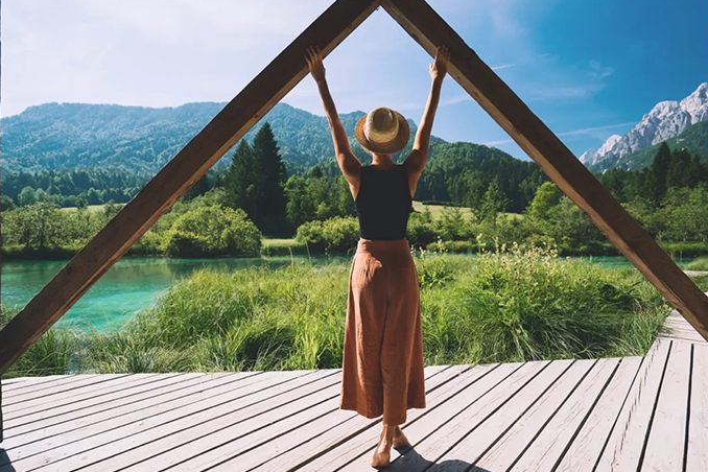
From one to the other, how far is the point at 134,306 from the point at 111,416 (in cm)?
1036

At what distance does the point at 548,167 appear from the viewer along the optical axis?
1.79 meters

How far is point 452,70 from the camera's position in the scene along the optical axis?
1.78 m

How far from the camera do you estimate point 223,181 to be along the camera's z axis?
25.4 meters

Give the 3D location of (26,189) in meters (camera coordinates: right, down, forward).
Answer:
(-24.09, -3.44, 30.58)

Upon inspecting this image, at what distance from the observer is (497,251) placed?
5335 millimetres

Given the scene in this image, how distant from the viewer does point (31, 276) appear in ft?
49.6

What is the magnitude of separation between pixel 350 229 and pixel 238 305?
38.1 feet

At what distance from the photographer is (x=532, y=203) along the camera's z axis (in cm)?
1939

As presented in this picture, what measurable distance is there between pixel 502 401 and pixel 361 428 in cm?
89

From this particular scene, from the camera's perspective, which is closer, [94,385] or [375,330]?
[375,330]

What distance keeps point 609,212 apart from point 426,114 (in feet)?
3.01

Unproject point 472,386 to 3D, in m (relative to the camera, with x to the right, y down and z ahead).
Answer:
(0.76, 0.97, 2.65)

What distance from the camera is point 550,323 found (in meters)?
3.88

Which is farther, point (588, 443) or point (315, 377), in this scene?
point (315, 377)

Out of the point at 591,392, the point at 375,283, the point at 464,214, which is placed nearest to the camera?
the point at 375,283

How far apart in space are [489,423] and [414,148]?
58.6 inches

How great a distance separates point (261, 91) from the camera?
1721 millimetres

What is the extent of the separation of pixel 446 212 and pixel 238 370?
18.5 meters

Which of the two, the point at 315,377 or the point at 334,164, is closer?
the point at 315,377

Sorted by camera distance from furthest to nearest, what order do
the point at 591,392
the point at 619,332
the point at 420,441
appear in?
the point at 619,332
the point at 591,392
the point at 420,441

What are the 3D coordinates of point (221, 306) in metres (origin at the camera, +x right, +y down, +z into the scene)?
(-1.54, 0.82, 4.85)

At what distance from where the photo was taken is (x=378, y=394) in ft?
5.77
